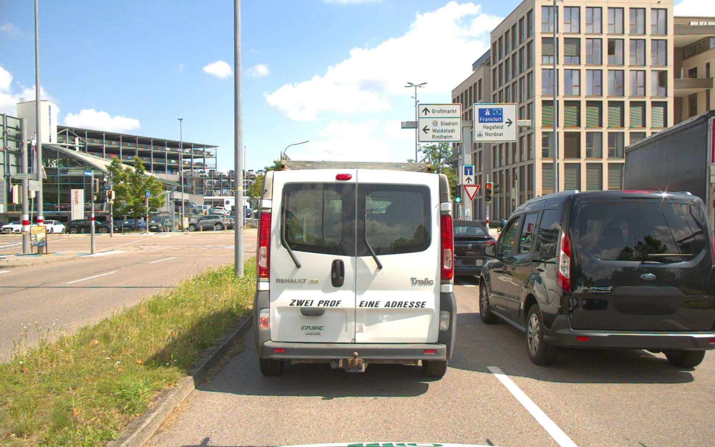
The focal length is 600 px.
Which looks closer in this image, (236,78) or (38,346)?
(38,346)

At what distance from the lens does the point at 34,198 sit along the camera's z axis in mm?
29344

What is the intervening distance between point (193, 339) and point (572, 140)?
70.8 m

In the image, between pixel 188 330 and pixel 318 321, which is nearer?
pixel 318 321

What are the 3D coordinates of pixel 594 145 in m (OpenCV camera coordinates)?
(27.54, -8.52, 71.79)

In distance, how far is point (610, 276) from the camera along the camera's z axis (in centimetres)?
573

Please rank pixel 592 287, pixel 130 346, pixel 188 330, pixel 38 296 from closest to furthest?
1. pixel 592 287
2. pixel 130 346
3. pixel 188 330
4. pixel 38 296

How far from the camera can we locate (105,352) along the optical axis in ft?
20.2

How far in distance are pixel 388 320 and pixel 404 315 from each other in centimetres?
15

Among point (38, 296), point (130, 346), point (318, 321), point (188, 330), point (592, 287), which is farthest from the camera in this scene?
point (38, 296)

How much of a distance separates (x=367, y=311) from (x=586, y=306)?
7.19ft

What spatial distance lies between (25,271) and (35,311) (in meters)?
9.81

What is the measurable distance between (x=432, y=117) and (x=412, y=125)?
1.02 metres

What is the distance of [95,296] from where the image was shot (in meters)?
12.1

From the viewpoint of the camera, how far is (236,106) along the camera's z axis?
12.9 m

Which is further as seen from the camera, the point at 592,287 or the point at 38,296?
the point at 38,296

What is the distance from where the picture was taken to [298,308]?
5.22 metres

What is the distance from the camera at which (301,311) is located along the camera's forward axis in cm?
521

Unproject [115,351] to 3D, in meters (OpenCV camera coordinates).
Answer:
(-2.59, 1.31, 6.28)

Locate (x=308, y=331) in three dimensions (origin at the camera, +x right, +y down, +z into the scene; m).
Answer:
(-0.48, 0.93, 5.24)

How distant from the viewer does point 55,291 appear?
13.2 meters

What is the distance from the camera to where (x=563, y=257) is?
607 cm

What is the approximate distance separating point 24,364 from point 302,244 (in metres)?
2.88
